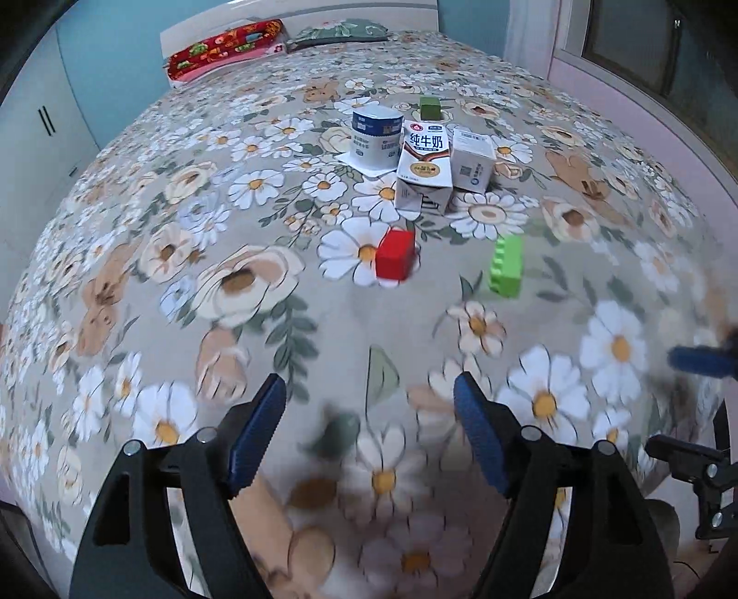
From this vantage point, how far off is the blue-and-white tub located at <376, 136>?
(A) 1052 mm
(B) 500 mm
(C) 238 mm
(D) 2214 mm
=> (C)
Need the farther of the milk carton located at <424, 166> and the dark green block located at <430, 106> from the camera.
(A) the dark green block
(B) the milk carton
=> (A)
Does the flowered bedspread located at <230, 286> lie beyond 100 mm of the camera?
(A) Yes
(B) No
=> (A)
Can you tell how far the light green block located at <506, 266> is from the camera?
(A) 267 mm
(B) 176 mm
=> (B)
Which is at less depth: the red block located at <395, 255> or the white box located at <471, 159>?
(A) the white box
(B) the red block
=> (B)
Does the camera see the surface at <241, 425> at a greater distance than the surface at <398, 340>?
(A) Yes
(B) No
=> (B)
